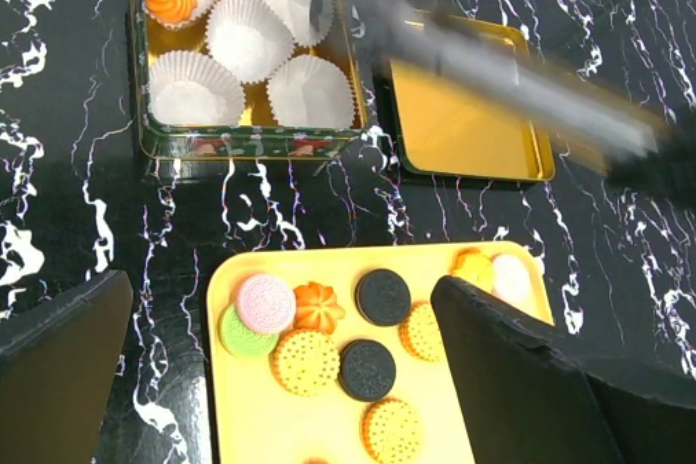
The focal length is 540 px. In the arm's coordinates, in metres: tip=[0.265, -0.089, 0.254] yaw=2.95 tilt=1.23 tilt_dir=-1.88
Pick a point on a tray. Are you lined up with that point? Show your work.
Tray: at (274, 433)
Spot straight below the gripper: (164, 358)
Offset right in the picture: about 0.079 m
Offset up in the picture: about -0.047 m
Picture right, in the arm's axes = (cos(yaw), sin(yaw)) = (cos(2.95), sin(2.95)) = (-0.982, 0.190)
Picture up, in the arm's axes = (-sin(yaw), cos(yaw)) = (-0.190, -0.982)
Move = offset right * picture right + offset up * picture up = 0.079 * (-0.982, 0.190) + (-0.047) * (-0.190, -0.982) = (-0.069, 0.061) m
Target = tip + move = (0.265, -0.089) + (-0.069, 0.061) = (0.196, -0.028) m
Distance to move = sqrt((-0.069)^2 + 0.061^2) = 0.092 m
Lined up (within 0.02 m)? 0.092 >= 0.02, so no
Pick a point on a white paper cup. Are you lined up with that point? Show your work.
White paper cup: at (246, 37)
Spot straight below the gripper: (164, 358)
Offset right in the picture: about 0.038 m
Offset up in the picture: about 0.254 m
Picture right, in the arm's axes = (cos(yaw), sin(yaw)) = (cos(2.95), sin(2.95)) = (-0.982, 0.190)
Picture up, in the arm's axes = (-sin(yaw), cos(yaw)) = (-0.190, -0.982)
Move = offset right * picture right + offset up * picture up = 0.038 * (-0.982, 0.190) + 0.254 * (-0.190, -0.982) = (-0.086, -0.242) m
Target = tip + move = (0.265, -0.089) + (-0.086, -0.242) = (0.179, -0.331) m
Distance to move = sqrt((-0.086)^2 + (-0.242)^2) = 0.257 m
Lined up (within 0.02 m)? 0.257 >= 0.02, so no
